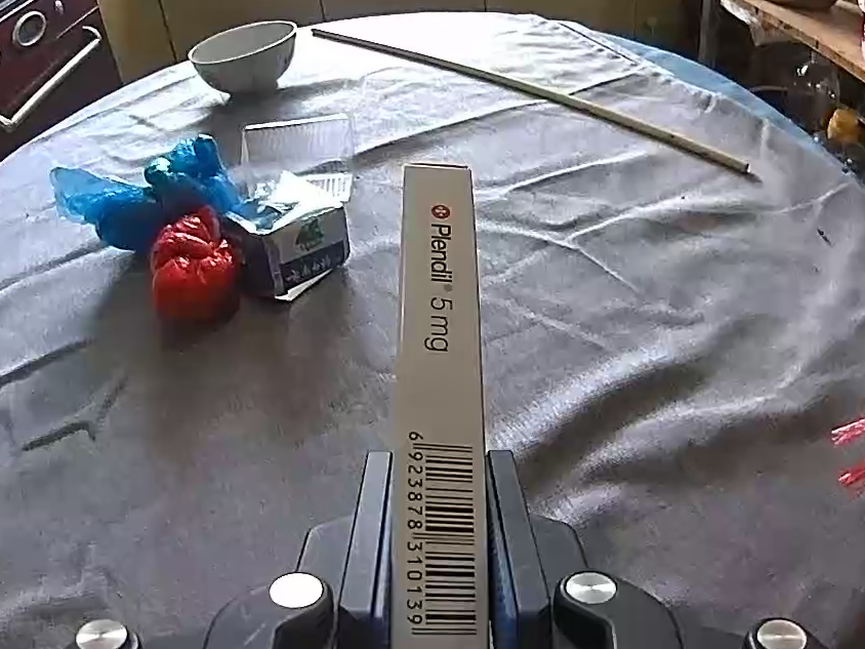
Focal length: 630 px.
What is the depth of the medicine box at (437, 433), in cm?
10.4
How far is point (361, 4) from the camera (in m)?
1.481
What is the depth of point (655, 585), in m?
0.223
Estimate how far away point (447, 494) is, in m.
0.096
